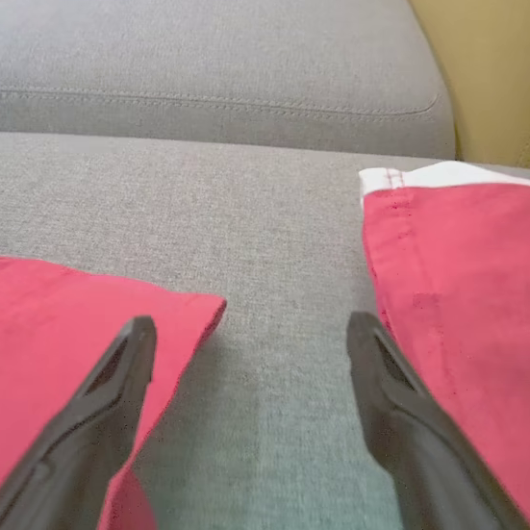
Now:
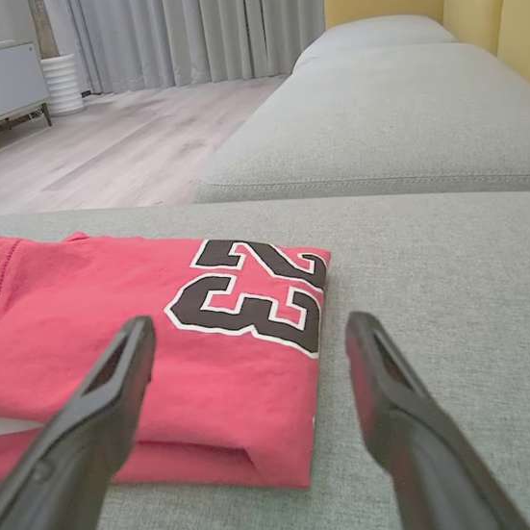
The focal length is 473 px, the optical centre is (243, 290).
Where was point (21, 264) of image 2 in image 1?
out of view
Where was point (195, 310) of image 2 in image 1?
out of view
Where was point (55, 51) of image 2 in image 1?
out of view
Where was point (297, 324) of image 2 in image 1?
out of view
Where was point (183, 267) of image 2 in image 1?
out of view
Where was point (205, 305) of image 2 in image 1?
out of view
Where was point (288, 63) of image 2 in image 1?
out of view
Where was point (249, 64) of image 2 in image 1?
out of view
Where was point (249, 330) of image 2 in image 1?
out of view
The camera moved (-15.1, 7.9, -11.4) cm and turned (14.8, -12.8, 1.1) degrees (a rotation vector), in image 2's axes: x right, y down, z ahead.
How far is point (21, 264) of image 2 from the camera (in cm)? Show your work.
In image 1: out of view, so can't triangulate
Depth ≈ 28.7 cm
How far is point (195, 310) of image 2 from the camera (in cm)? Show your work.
In image 1: out of view, so can't triangulate
Depth ≈ 22.4 cm
